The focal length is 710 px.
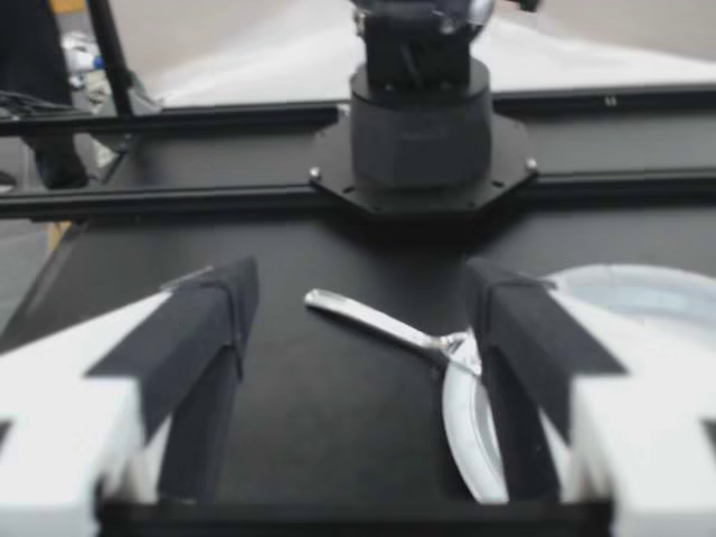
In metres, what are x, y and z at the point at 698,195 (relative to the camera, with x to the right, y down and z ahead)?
(0.293, -0.071, 0.607)

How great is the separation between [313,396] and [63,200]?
1.100 feet

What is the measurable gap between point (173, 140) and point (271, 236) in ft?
0.740

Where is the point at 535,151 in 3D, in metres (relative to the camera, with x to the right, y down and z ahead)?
(0.173, -0.122, 0.683)

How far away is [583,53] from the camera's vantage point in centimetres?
86.0

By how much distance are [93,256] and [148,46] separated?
11.80 inches

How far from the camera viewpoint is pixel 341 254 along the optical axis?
573 mm

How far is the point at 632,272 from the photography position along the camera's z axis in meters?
0.508

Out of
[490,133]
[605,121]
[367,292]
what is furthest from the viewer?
[605,121]

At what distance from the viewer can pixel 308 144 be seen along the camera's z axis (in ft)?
2.379

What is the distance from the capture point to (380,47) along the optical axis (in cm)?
55.3

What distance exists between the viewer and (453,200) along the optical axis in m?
0.585

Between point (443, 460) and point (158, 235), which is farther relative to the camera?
point (158, 235)

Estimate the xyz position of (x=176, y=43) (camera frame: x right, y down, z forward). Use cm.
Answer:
(-19.9, -26.4, 79.7)

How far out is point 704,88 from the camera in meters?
0.737

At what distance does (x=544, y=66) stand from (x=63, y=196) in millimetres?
552

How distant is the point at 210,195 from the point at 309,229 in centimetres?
9.8

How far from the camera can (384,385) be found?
1.501 feet

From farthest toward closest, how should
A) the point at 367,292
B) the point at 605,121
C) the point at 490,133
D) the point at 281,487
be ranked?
1. the point at 605,121
2. the point at 490,133
3. the point at 367,292
4. the point at 281,487

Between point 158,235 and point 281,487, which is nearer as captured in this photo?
point 281,487

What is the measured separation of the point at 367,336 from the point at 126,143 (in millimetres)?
406

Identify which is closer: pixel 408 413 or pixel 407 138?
pixel 408 413

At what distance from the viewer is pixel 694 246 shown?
551 mm
